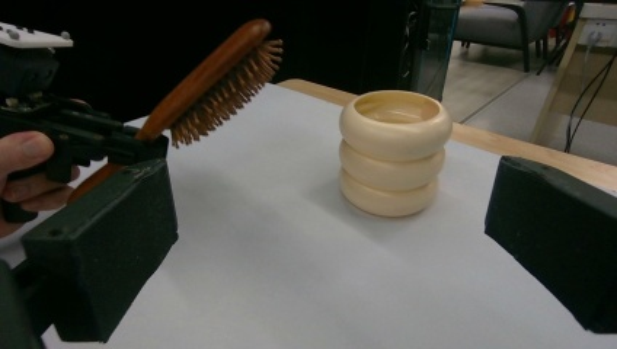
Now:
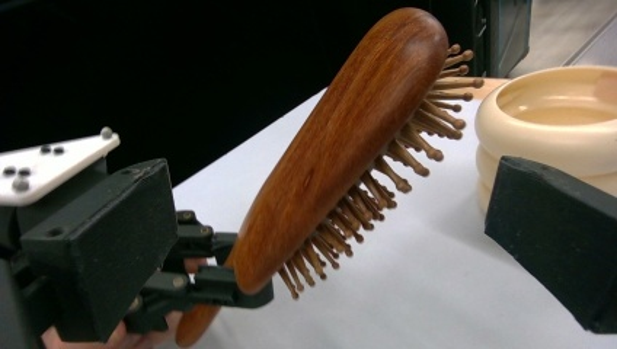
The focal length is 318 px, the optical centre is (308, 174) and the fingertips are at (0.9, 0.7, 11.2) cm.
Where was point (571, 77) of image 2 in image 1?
[408, 100]
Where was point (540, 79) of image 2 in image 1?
[389, 96]
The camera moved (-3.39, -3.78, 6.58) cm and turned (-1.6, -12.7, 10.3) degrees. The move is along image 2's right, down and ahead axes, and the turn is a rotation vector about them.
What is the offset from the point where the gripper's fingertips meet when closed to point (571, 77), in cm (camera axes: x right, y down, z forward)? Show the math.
Match in image 1: (408, 100)
Lens distortion: small
With the camera's turn undone = (408, 100) rotated by (1.6, 12.7, -10.3) degrees = (475, 58)
Disparity in x = 475 − 571 = -96 px
Pixels from centre = 475 − 308 = 167 px
Depth = (focal length × move right − pixels from centre × move ahead) / disparity = (318 × (-3.39) − 167 × 6.58) / (-96) = (-1078.02 − 1098.86) / (-96) = -2176.88 / (-96) = 22.7 cm
Right of the camera ≈ 19.0 cm
Down from the camera ≈ -7.0 cm
Offset = (right, down, depth) − fingertips = (19.0, -7.0, 22.7) − (0.9, 0.7, 11.2) = (18.1, -7.7, 11.5) cm
Is that point where the fingertips would close? no
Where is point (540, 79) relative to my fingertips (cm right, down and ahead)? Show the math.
Match in image 1: (389, 96)
Lens distortion: small
With the camera's turn undone = (389, 96) rotated by (1.6, 12.7, -10.3) degrees = (452, 59)
Disparity in x = 452 − 540 = -88 px
Pixels from centre = 452 − 308 = 144 px
Depth = (focal length × move right − pixels from centre × move ahead) / disparity = (318 × (-3.39) − 144 × 6.58) / (-88) = (-1078.02 − 947.52) / (-88) = -2025.54 / (-88) = 23.0 cm
Right of the camera ≈ 17.0 cm
Down from the camera ≈ -7.0 cm
Offset = (right, down, depth) − fingertips = (17.0, -7.0, 23.0) − (0.9, 0.7, 11.2) = (16.1, -7.7, 11.8) cm
Is that point where the fingertips would close? no
